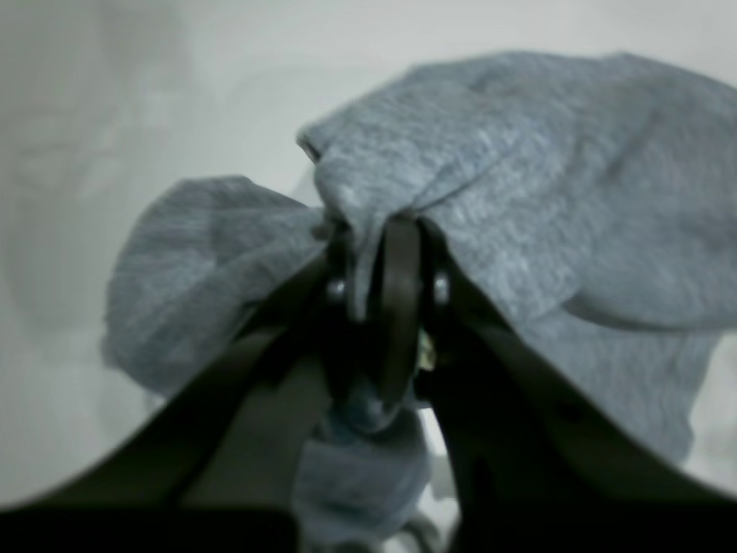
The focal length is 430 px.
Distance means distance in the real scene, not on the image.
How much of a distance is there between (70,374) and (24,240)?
7.4 cm

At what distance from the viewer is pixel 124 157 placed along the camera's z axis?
9.10 inches

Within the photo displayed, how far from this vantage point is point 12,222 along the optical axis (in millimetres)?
225

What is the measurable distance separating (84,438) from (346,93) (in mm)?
228

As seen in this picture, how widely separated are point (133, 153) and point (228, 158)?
5.0cm

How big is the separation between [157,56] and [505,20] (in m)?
0.20

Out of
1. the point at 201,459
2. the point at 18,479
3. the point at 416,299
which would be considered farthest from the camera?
the point at 18,479

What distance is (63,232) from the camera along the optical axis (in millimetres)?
224

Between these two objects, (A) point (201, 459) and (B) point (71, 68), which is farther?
(B) point (71, 68)

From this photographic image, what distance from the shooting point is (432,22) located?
25.2 centimetres

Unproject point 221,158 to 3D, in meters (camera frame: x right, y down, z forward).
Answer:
(-0.080, -0.065, 0.235)

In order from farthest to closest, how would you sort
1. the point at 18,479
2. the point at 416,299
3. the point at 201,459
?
the point at 18,479 > the point at 416,299 > the point at 201,459

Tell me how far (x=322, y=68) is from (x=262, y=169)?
0.222 ft

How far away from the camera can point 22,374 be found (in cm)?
21.7

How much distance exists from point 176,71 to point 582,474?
267 mm

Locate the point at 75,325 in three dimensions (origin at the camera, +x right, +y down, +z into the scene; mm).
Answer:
(-150, 25, 220)

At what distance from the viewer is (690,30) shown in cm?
26.8

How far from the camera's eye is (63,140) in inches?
9.07

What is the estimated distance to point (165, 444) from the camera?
0.06 metres

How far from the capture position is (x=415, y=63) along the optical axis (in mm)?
248

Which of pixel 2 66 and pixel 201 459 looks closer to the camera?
pixel 201 459

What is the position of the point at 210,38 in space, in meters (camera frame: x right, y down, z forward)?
(-0.088, -0.133, 0.240)

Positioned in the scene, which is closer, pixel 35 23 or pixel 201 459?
pixel 201 459
